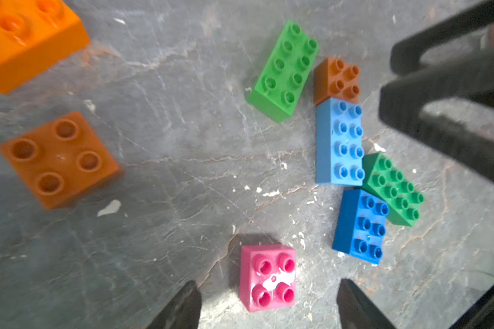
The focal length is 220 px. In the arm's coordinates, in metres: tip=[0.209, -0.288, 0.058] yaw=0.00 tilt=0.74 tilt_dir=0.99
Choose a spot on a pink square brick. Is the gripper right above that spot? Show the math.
Pink square brick: pixel (268, 262)
Spot straight below the gripper: (230, 255)
Offset right in the image ≈ 0.017 m
Offset up in the image ≈ 0.000 m
Image right, in the arm's axes = (cos(yaw), sin(yaw)) = (cos(0.00), sin(0.00)) = (1.000, 0.000)
Image up, in the arm's axes = (-sin(yaw), cos(yaw)) = (0.000, 1.000)
Move = offset right × image right + offset up × image up = 0.017 × (1.000, 0.000) + 0.000 × (0.000, 1.000) = (0.017, 0.000) m
Target = tip + move = (0.209, -0.288) + (0.017, 0.000) = (0.226, -0.288) m
Length of the move = √(0.017² + 0.000²) = 0.017 m
Lined up (within 0.02 m)? 0.017 < 0.02, so yes
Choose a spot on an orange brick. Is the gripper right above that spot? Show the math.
Orange brick: pixel (59, 156)
Spot straight below the gripper: (230, 255)
Offset right in the image ≈ -0.085 m
Offset up in the image ≈ 0.054 m
Image right, in the arm's axes = (cos(yaw), sin(yaw)) = (cos(0.00), sin(0.00)) = (1.000, 0.000)
Image up, in the arm's axes = (-sin(yaw), cos(yaw)) = (0.000, 1.000)
Move = offset right × image right + offset up × image up = -0.085 × (1.000, 0.000) + 0.054 × (0.000, 1.000) = (-0.085, 0.054) m
Target = tip + move = (0.209, -0.288) + (-0.085, 0.054) = (0.124, -0.234) m
Length of the move = √((-0.085)² + 0.054²) = 0.101 m
Lined up (within 0.02 m)? 0.101 ≥ 0.02, so no
